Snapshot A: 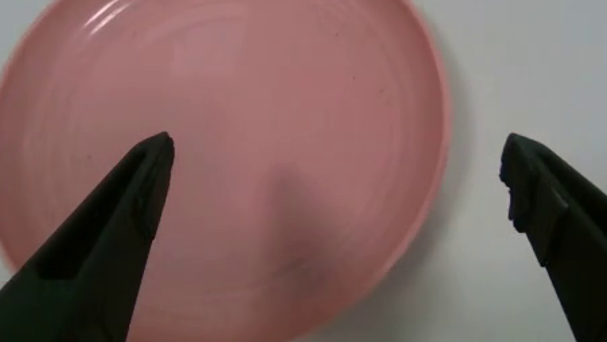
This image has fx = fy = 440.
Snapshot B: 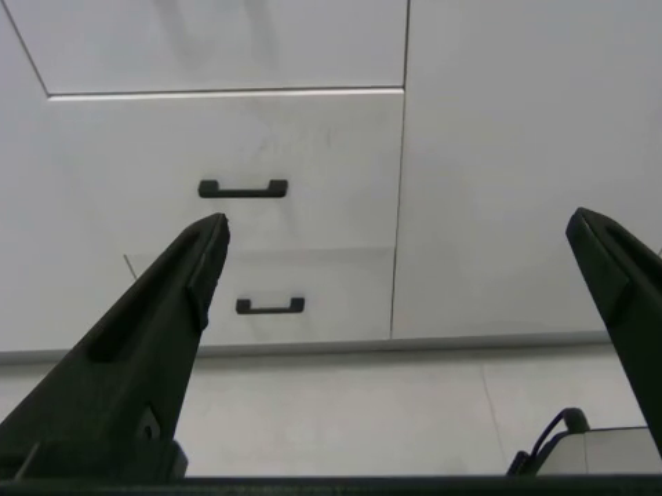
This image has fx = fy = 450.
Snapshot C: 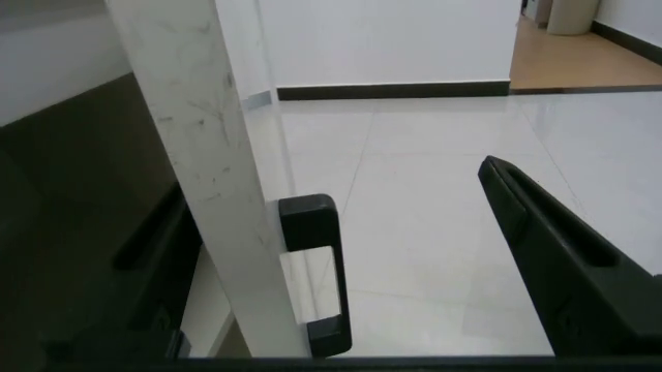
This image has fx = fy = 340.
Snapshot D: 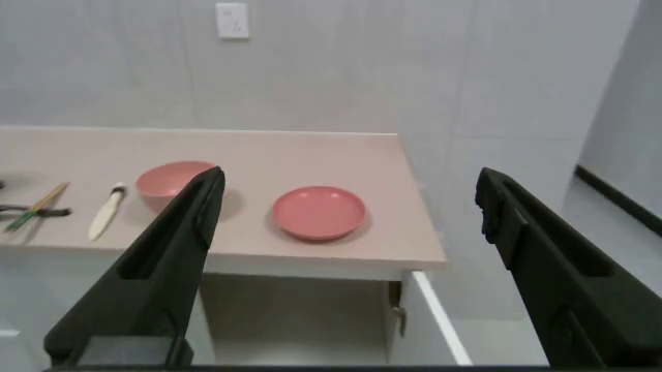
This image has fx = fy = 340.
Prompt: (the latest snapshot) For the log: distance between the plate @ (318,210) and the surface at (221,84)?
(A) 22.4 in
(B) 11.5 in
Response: A

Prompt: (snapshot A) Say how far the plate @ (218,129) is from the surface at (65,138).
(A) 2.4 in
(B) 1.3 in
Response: A

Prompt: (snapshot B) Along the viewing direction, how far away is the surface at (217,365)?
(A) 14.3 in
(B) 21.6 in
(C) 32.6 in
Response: C

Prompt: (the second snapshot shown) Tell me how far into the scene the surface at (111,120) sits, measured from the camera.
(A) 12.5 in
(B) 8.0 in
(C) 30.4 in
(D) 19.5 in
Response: D

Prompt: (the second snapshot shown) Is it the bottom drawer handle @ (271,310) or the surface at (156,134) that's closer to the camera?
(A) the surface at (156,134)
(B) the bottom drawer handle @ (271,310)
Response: A

